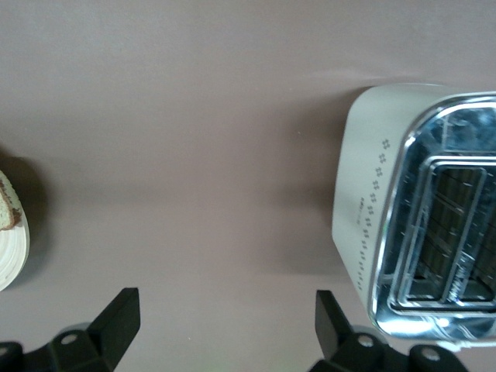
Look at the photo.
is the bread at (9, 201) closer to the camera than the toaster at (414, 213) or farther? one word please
farther
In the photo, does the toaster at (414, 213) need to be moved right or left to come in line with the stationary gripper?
left
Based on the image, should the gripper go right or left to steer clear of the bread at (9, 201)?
right
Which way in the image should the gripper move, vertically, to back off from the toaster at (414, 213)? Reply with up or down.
down
